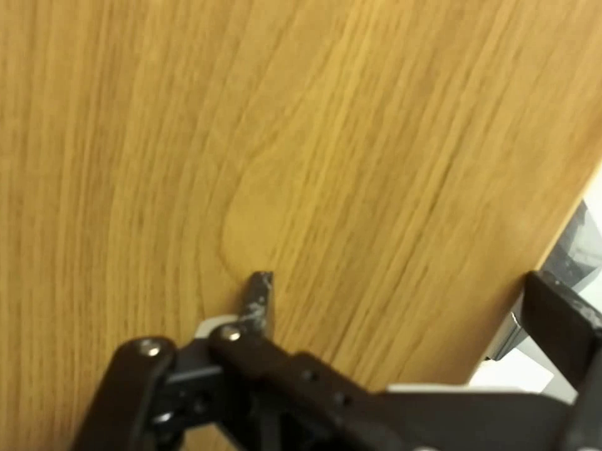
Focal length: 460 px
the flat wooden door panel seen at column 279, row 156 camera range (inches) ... 5.5
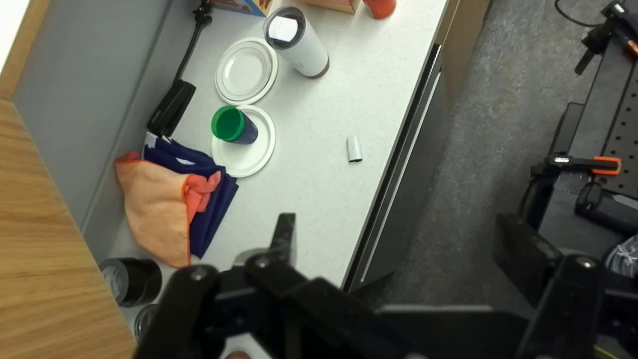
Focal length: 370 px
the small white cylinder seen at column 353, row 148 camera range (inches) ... 29.3
